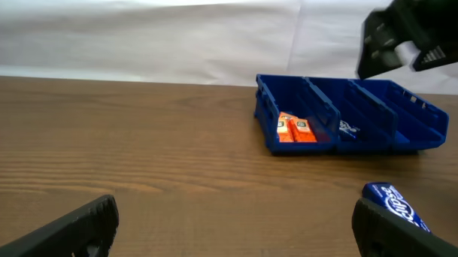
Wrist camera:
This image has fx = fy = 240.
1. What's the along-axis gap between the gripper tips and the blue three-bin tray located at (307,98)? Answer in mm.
359 mm
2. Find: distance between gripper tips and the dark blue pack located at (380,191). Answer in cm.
29.1 cm
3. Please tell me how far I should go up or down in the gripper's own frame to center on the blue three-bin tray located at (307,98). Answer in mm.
88 mm down
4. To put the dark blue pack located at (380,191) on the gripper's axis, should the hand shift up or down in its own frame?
down
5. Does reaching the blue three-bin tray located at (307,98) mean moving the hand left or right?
right
